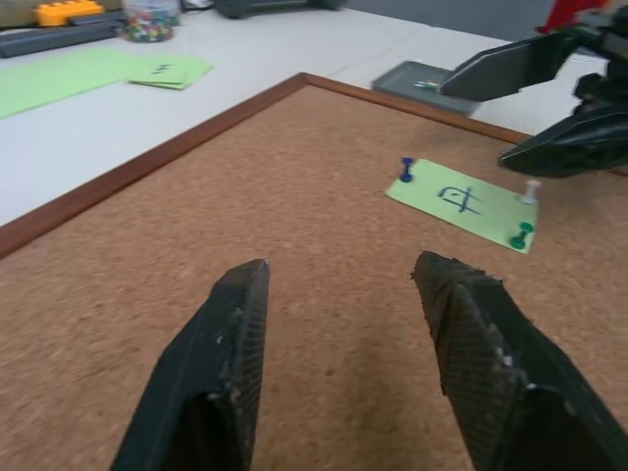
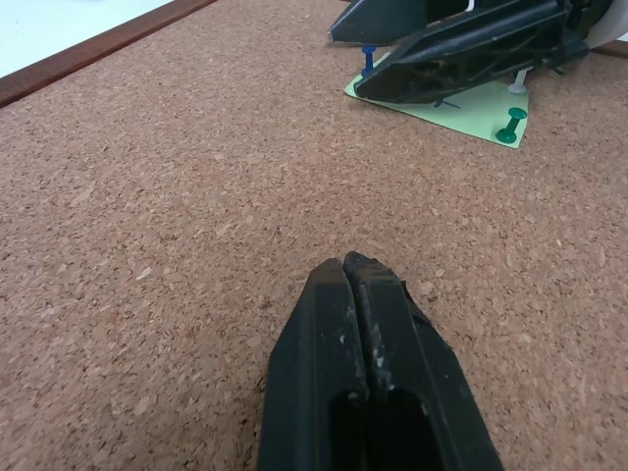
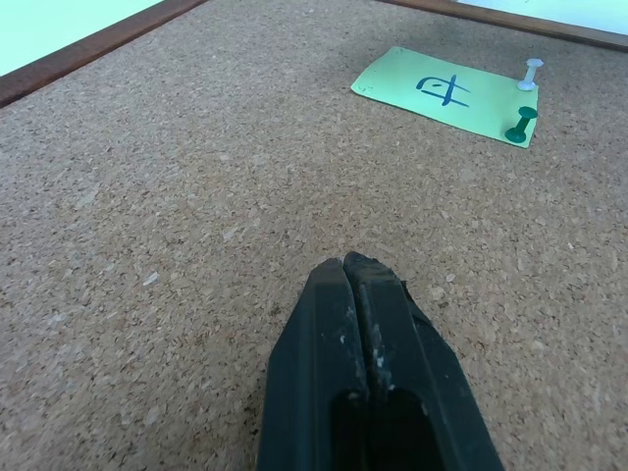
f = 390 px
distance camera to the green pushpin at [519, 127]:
14.7 cm.
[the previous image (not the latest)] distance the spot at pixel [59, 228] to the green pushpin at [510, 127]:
16.0 cm.
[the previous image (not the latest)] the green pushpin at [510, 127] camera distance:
14.8 cm.
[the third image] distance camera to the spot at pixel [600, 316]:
10.2 cm.
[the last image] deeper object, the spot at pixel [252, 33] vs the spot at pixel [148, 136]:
The spot at pixel [252, 33].
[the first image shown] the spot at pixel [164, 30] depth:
45.4 cm.
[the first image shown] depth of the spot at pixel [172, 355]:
6.6 cm.
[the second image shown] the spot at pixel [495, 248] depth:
11.6 cm.
